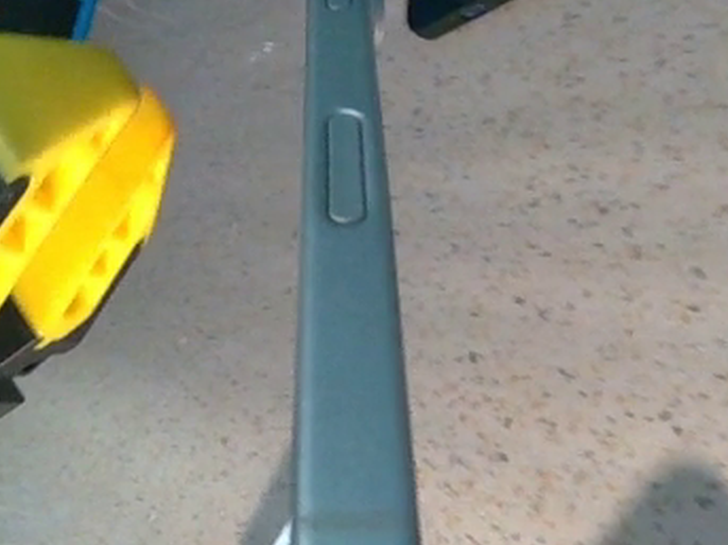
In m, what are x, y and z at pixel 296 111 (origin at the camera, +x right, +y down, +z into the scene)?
(-0.035, -0.082, 0.433)

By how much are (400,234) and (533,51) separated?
0.284ft

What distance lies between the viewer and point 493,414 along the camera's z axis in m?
0.281

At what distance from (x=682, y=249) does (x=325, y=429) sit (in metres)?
0.204

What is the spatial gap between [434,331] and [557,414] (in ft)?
0.217

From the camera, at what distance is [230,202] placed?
45.9cm

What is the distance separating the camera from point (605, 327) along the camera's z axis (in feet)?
0.848

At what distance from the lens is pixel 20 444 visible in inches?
23.37

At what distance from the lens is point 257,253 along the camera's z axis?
42.1 cm

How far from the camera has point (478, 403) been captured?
11.30 inches

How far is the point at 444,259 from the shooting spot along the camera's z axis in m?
0.321

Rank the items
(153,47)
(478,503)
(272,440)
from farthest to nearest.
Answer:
(153,47) > (272,440) > (478,503)

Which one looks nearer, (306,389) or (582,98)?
(306,389)

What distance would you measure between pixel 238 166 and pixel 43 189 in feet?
1.010

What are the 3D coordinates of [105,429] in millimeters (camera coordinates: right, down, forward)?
(-158, 96, 498)

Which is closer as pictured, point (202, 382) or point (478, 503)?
point (478, 503)

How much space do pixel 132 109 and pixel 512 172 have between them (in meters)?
0.166

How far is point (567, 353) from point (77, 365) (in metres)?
0.391

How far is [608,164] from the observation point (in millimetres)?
277

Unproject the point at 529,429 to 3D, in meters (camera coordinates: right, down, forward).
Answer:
(0.054, 0.051, 0.268)

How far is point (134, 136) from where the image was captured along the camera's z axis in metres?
0.189

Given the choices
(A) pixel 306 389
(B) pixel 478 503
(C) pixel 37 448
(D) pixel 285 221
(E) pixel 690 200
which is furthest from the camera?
(C) pixel 37 448

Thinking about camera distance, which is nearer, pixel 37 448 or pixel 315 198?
pixel 315 198
